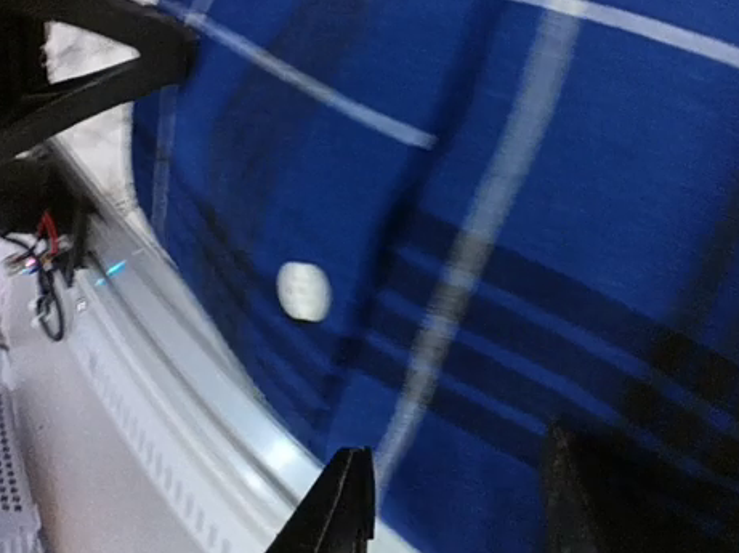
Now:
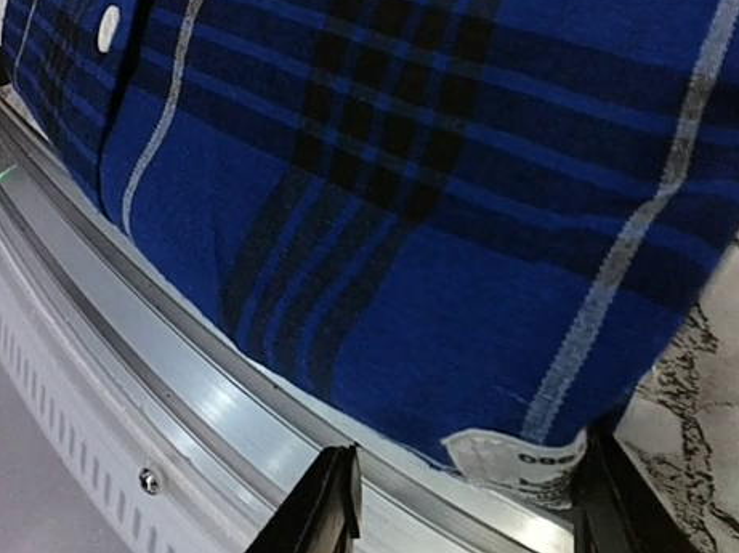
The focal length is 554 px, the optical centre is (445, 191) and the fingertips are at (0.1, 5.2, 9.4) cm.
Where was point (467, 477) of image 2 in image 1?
out of view
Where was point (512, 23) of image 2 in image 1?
out of view
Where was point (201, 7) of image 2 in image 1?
[467, 311]
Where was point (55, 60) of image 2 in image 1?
[214, 271]
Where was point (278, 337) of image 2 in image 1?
out of view
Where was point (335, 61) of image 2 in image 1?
[644, 415]
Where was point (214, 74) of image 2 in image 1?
[485, 390]
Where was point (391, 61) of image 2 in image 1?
[710, 432]
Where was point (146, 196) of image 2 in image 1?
[399, 492]
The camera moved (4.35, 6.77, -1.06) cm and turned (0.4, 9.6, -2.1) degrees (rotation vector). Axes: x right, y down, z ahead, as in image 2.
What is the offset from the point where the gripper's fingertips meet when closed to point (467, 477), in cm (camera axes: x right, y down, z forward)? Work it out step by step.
In image 1: out of view, so can't triangulate
Depth by eye ~ 7.9 cm
Right of the camera ~ 0.4 cm
Down from the camera ~ 4.5 cm
Offset = (right, down, depth) - fingertips = (0.4, 4.5, 7.9) - (0.1, 5.2, 9.4) = (0.3, -0.7, -1.5) cm
Is that point where the fingertips would close? maybe
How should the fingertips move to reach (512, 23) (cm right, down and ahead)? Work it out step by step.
In image 1: out of view, so can't triangulate
Depth by eye ~ 8.6 cm
Right of the camera = (x - centre x) * depth / focal length = (512 - 445) * 8.6 / 554 = 1.0 cm
Down from the camera = (y - centre y) * depth / focal length = (23 - 191) * 8.6 / 554 = -2.6 cm
Offset = (right, down, depth) - fingertips = (1.0, -2.6, 8.6) - (0.1, 5.2, 9.4) = (0.9, -7.8, -0.8) cm
Is that point where the fingertips would close? no
